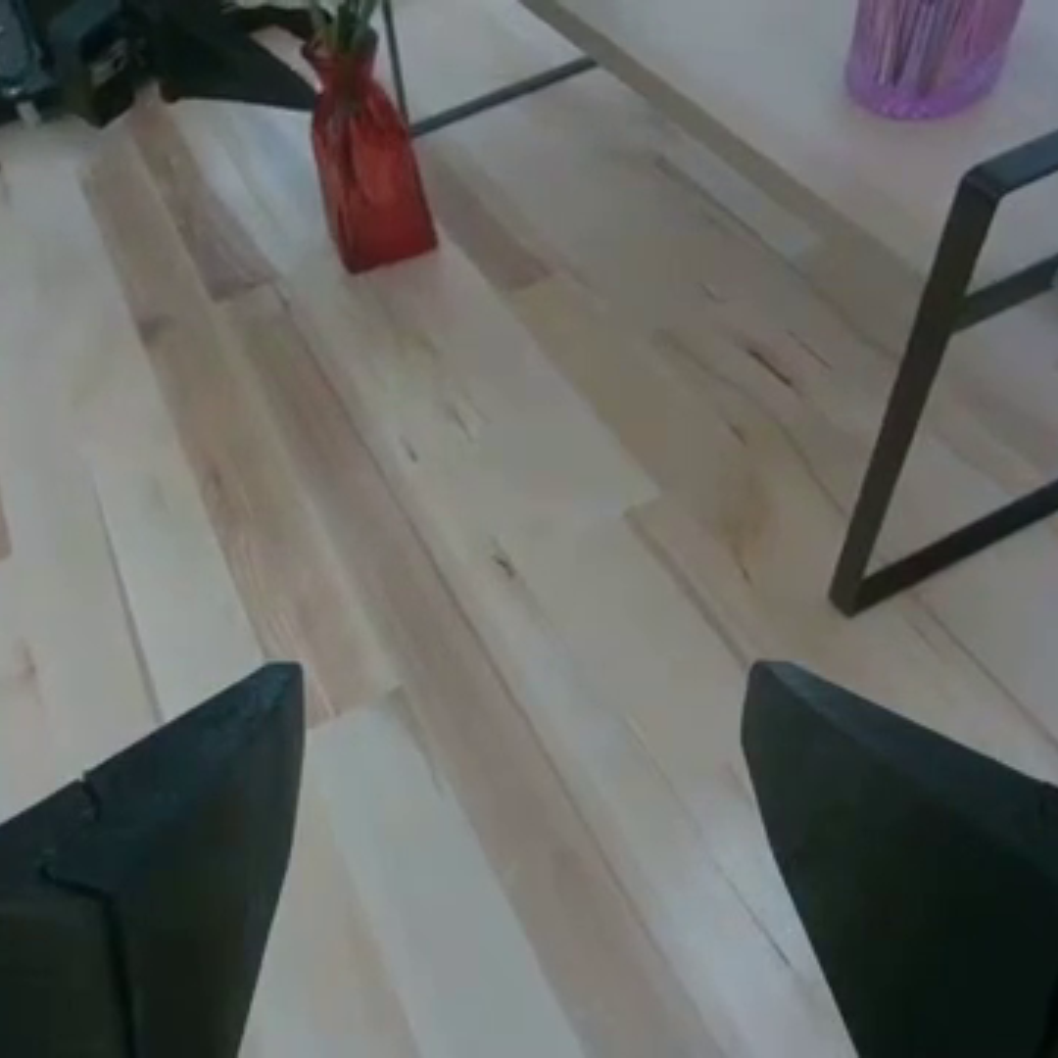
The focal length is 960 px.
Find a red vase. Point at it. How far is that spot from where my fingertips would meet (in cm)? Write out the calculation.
Where the fingertips would meet: at (528, 698), depth ≈ 10.9 cm
Red vase: at (377, 210), depth ≈ 48.5 cm
Forward = object depth − fingertip depth = 48.5 − 10.9 = 37.6 cm
Right of the fingertips ≈ -4.0 cm
Down from the fingertips ≈ -18.4 cm
Distance = √(forward² + right² + down²) = √(37.6² + (-4.0)² + (-18.4)²) = 42.1 cm
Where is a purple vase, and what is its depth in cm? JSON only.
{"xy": [924, 63], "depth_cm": 27.2}
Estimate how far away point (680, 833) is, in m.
0.31
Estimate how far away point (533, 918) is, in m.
0.30
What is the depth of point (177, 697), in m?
0.37
